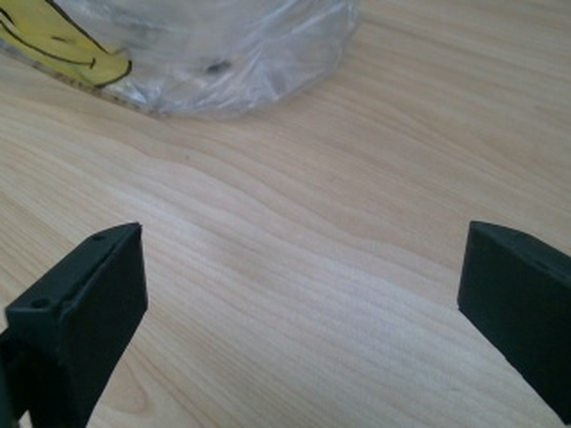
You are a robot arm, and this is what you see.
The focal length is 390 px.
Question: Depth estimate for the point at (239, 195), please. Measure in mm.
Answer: ~222 millimetres

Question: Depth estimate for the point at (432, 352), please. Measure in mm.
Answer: ~177 millimetres

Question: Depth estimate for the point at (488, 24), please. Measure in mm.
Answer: ~347 millimetres

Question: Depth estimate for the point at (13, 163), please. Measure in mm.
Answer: ~228 millimetres

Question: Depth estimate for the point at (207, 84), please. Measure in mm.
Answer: ~247 millimetres

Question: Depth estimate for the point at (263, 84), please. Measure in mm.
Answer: ~255 millimetres

